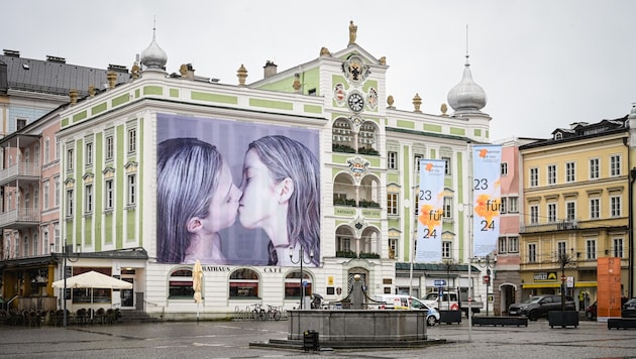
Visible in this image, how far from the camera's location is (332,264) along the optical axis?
228ft

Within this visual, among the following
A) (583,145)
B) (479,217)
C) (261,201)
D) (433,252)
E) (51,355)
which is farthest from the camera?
(583,145)

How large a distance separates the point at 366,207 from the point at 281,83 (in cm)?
1082

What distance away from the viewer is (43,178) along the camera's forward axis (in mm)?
76312

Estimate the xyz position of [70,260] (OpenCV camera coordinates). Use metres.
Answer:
(-13.72, 4.50, 58.09)

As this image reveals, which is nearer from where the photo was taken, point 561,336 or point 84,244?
point 561,336

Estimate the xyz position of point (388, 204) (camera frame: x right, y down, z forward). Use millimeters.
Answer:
(5115, 1803, 76500)

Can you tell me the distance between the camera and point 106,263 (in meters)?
60.3

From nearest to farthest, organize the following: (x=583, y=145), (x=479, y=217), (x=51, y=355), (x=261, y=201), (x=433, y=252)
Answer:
(x=51, y=355) → (x=479, y=217) → (x=433, y=252) → (x=261, y=201) → (x=583, y=145)

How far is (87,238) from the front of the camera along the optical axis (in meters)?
69.1

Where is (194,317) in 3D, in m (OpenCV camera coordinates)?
(-7.29, 8.13, 61.88)

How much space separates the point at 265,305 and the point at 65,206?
1698 centimetres

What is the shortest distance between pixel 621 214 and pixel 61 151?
3979cm

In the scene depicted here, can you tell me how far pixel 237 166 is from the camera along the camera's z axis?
2571 inches

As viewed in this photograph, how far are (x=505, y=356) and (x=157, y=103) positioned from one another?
3797 centimetres

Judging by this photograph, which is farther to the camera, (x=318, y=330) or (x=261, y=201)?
(x=261, y=201)

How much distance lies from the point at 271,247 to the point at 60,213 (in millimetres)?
16411

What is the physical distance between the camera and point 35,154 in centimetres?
7856

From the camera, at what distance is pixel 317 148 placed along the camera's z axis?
69375 mm

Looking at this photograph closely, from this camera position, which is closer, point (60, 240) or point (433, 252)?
point (433, 252)

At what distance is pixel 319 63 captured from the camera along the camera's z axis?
70.4 m

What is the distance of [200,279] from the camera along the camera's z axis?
196 ft

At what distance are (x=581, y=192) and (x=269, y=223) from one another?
25.7 m
